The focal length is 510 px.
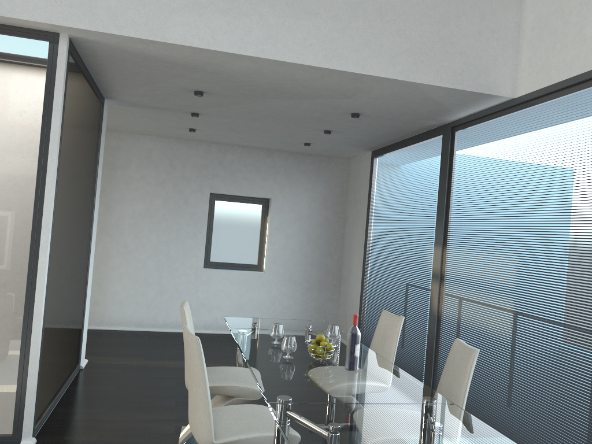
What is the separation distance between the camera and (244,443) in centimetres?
257

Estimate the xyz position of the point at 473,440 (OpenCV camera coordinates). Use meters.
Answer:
(0.72, 0.88, 2.07)

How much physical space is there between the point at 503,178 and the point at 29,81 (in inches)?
138

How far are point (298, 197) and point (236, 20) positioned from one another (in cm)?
425

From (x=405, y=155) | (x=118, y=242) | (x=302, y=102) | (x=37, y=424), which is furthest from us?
(x=118, y=242)

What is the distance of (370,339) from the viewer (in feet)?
21.0

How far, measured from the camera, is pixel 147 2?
3363mm

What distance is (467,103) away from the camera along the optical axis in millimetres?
4232

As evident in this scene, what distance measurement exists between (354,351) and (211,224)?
15.9 ft

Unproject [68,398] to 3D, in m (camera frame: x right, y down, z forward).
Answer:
(-1.88, 1.46, 4.24)

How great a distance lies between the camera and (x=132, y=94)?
192 inches

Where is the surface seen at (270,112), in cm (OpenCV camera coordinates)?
(-25, -110, 514)

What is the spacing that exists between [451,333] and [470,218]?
1048 mm

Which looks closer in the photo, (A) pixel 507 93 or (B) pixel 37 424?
(B) pixel 37 424

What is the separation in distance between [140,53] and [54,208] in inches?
49.1

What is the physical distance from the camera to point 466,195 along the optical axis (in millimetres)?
4586

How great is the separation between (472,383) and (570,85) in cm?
239

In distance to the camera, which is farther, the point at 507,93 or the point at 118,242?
the point at 118,242

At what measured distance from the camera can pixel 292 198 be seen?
24.9 feet

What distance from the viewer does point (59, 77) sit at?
3379 mm

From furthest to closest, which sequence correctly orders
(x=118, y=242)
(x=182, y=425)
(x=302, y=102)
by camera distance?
(x=118, y=242) > (x=302, y=102) > (x=182, y=425)

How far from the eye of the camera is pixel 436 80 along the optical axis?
151 inches

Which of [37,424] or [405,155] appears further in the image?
[405,155]
